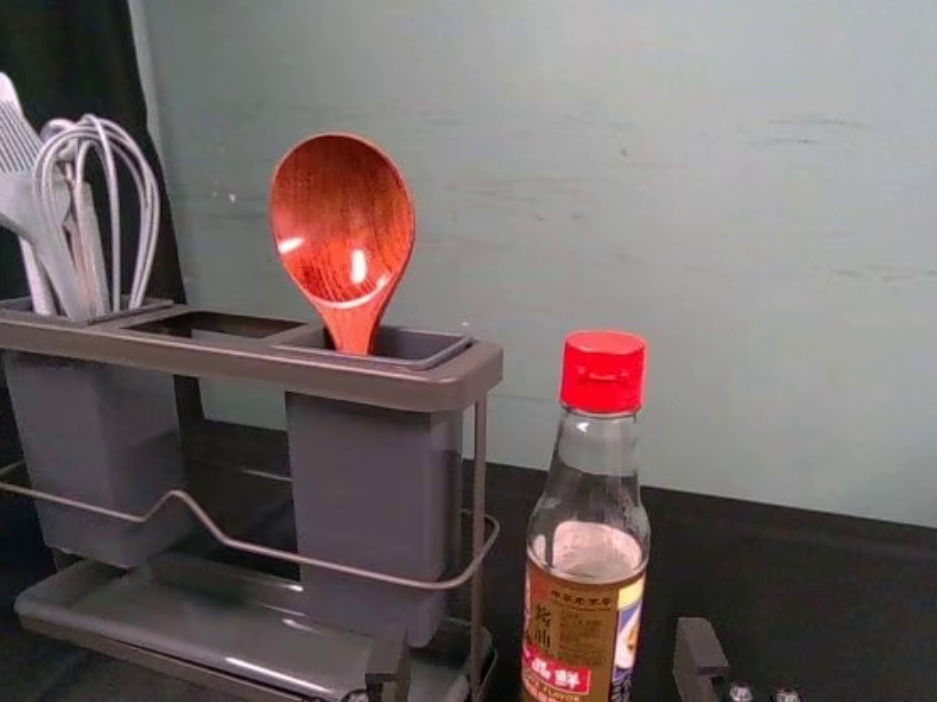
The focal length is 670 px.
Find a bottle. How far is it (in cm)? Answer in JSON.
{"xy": [588, 566], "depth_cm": 23.9}
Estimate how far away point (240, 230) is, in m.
0.878
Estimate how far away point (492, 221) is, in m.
0.786
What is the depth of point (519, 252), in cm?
78.9
